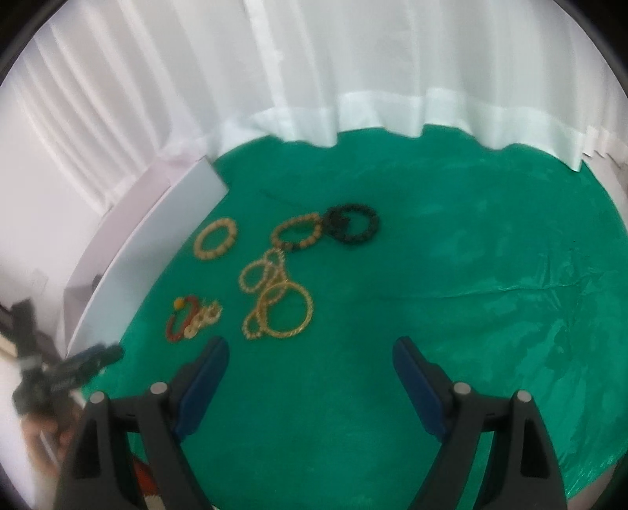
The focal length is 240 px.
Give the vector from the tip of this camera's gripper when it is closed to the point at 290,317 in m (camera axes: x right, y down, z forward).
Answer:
(-0.025, 0.019, 0.149)

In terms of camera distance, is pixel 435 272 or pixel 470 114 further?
pixel 470 114

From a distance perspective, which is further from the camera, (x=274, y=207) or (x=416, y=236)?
(x=274, y=207)

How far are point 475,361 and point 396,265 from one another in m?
0.143

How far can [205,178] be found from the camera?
409mm

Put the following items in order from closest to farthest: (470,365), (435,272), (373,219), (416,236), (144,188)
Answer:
1. (470,365)
2. (435,272)
3. (416,236)
4. (373,219)
5. (144,188)

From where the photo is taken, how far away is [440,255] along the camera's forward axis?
0.845 ft

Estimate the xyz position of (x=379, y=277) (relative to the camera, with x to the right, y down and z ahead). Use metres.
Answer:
(0.079, 0.008, 0.269)

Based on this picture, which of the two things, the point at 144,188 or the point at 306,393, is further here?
the point at 144,188

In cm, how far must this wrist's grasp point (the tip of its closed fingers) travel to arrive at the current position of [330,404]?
12.9

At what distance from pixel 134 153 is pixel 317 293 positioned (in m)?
0.786

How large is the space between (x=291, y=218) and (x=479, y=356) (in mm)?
307

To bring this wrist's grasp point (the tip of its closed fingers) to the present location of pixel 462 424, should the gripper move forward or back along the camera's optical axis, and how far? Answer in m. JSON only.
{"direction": "back", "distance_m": 0.078}

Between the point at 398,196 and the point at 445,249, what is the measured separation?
0.111 m

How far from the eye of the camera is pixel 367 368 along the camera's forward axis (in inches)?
8.72

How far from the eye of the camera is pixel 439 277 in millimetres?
245

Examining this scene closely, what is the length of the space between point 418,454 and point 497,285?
199mm

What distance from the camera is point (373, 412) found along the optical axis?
0.196 meters

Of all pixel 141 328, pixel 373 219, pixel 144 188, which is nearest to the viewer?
pixel 373 219

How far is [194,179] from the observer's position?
1.280 ft

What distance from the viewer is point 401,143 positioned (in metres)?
0.387

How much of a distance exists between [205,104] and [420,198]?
545 mm

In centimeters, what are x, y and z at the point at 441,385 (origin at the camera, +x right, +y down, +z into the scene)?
(4.8, 4.2, 7.1)

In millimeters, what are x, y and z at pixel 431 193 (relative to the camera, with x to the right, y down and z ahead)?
(177, -112, 307)

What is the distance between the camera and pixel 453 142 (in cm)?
35.0

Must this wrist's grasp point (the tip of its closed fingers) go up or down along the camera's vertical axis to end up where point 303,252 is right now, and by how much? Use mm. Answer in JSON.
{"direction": "up", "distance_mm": 61}

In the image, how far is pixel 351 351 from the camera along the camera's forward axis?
9.30 inches
